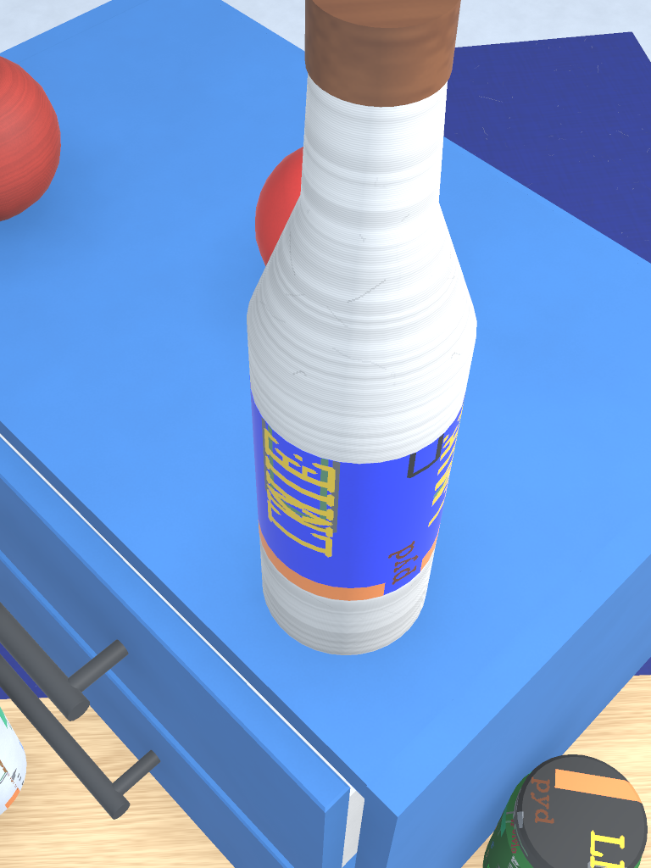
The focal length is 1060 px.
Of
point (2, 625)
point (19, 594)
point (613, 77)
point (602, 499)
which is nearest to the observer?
point (602, 499)

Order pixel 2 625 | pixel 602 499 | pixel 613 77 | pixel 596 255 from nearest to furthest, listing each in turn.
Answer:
pixel 602 499, pixel 2 625, pixel 596 255, pixel 613 77

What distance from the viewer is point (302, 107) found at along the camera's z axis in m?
0.56

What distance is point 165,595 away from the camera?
39.3cm

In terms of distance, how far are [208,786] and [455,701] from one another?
0.569 feet

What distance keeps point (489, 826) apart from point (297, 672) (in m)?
0.25

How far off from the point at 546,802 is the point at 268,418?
30.5 cm

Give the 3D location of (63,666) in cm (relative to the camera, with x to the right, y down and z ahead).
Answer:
(-14.9, 13.3, 60.7)

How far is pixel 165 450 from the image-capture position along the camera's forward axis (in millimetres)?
421

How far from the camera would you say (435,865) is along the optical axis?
1.602 feet

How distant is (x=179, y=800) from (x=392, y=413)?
0.39 m

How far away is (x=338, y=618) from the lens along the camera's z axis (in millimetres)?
348

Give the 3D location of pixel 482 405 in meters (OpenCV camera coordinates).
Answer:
(0.065, -0.012, 0.438)

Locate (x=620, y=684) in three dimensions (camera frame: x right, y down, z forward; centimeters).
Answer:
(17.4, 14.7, 62.7)

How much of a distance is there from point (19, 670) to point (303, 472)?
427 millimetres

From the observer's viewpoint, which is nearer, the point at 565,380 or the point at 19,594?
the point at 565,380

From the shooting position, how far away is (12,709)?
63.5cm

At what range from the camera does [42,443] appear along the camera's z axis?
0.42 metres

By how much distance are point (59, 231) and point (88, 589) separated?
17.2 centimetres

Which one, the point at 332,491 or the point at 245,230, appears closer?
the point at 332,491

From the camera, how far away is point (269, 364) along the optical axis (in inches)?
10.43

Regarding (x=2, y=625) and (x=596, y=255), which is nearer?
(x=2, y=625)

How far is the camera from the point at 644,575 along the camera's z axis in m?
0.42
